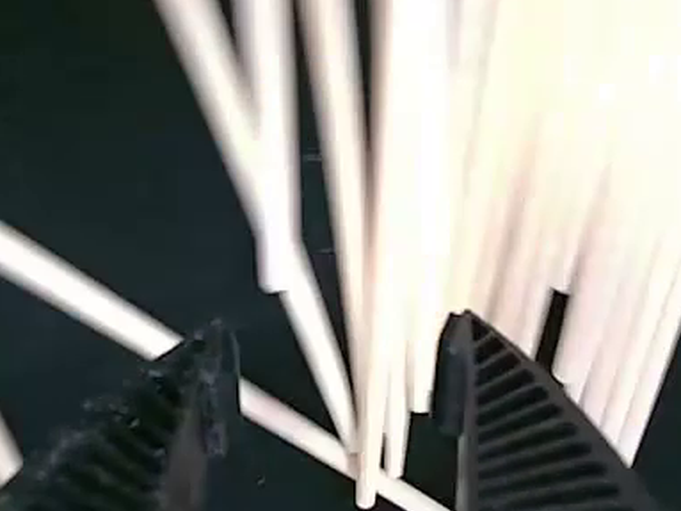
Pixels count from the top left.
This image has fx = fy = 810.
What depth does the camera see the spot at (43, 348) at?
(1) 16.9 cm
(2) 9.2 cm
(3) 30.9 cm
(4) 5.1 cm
1

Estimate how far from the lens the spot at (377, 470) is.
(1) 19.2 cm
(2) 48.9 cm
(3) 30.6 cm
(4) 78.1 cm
1

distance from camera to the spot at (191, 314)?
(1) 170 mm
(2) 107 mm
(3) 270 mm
1

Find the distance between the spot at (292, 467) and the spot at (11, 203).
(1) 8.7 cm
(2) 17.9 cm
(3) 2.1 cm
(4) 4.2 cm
1

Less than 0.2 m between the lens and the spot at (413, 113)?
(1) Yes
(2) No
1

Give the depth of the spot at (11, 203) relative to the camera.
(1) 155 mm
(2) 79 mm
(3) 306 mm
1

